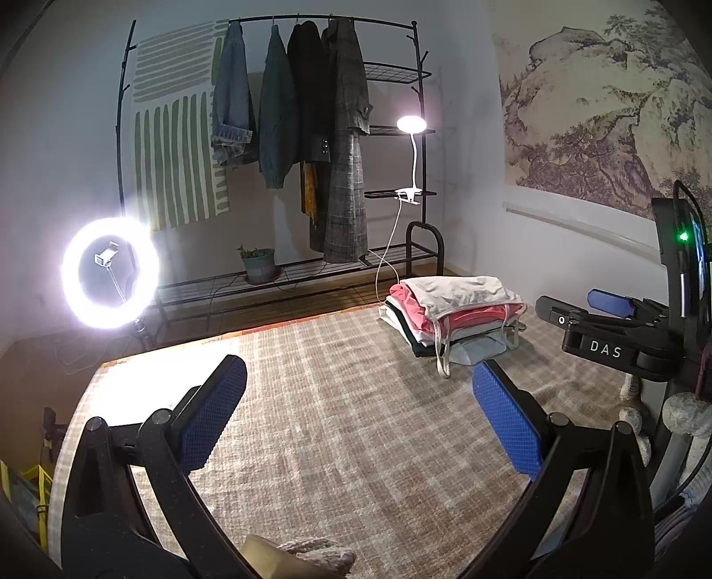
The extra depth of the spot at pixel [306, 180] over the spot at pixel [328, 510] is 80.8 cm.
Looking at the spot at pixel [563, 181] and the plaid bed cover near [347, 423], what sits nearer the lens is the plaid bed cover near [347, 423].
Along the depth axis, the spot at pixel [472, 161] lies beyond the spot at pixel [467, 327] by 87.3 cm.
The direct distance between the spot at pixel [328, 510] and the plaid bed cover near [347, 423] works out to 14.6 cm.
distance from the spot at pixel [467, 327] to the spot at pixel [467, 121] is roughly 136.3 cm
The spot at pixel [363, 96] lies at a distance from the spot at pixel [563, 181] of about 87.3 cm.
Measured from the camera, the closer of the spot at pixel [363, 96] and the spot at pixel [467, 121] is the spot at pixel [363, 96].
